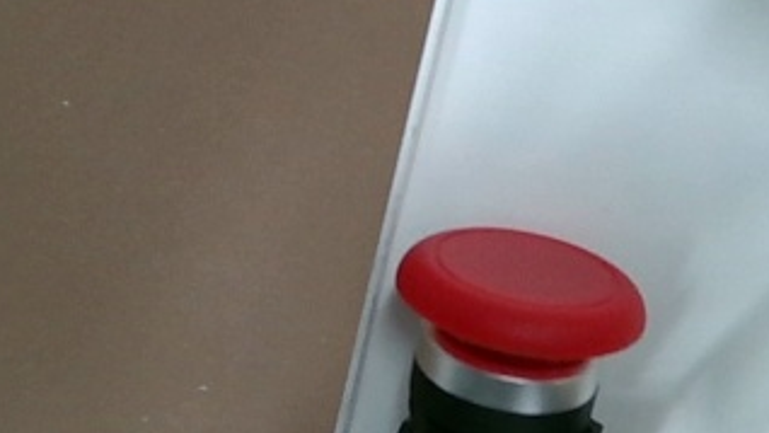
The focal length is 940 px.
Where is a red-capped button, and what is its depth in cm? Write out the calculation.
Location: (525, 298)
Edge pixels: (396, 279), (643, 326)
Size in the image = √((643 - 396)² + (326 - 279)²) = 251 px
Physical size ≈ 4.0 cm
Depth = focal length × physical size / size in the image = 940 × 4.0 / 251 = 15.0 cm
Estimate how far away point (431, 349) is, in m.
0.147
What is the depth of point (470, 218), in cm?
16.6
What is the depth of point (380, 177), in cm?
31.6
